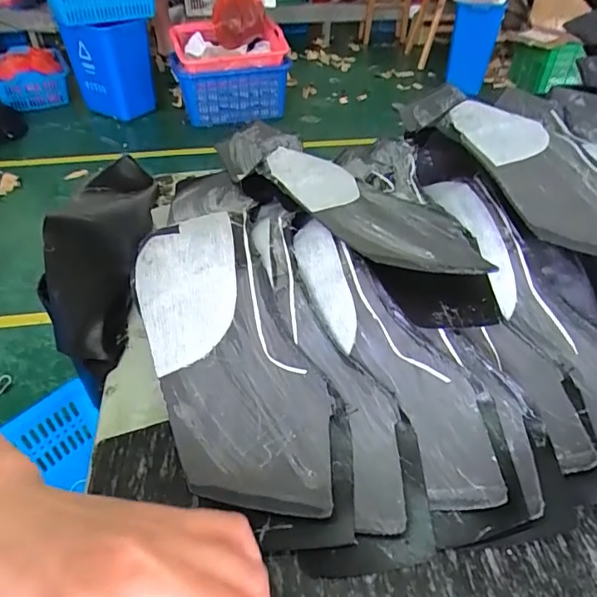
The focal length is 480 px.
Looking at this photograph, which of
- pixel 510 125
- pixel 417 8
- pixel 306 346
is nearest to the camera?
pixel 306 346

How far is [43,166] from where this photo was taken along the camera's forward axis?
6.534 ft

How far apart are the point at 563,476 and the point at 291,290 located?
0.162 m

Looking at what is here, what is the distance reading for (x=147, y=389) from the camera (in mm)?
307

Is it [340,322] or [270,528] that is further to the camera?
[340,322]

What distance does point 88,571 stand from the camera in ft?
0.505

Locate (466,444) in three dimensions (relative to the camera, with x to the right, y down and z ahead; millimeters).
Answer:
(82, 71, 233)

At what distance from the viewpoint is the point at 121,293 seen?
36.1 centimetres

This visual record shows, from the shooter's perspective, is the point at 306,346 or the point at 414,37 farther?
the point at 414,37

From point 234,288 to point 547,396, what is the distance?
0.178 m

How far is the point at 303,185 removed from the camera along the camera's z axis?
321 mm

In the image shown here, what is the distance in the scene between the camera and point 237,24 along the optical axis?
4.929 feet

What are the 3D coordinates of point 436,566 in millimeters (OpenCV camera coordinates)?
(61, 118, 211)

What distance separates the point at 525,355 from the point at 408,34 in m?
2.496

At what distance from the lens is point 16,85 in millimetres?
2301

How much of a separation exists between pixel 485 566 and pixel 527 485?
4.0 centimetres

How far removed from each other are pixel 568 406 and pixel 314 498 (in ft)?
0.459

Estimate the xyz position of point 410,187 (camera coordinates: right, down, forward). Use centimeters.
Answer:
(8.2, -8.2, 35.3)

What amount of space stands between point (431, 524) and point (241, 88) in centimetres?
194.5

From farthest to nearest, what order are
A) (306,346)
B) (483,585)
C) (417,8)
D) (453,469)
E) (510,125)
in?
(417,8) > (510,125) > (306,346) > (453,469) > (483,585)

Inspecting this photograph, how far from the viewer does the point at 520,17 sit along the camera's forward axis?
90.13 inches

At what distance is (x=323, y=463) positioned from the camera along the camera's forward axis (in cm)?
23.6

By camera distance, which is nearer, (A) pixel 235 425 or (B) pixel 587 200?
(A) pixel 235 425
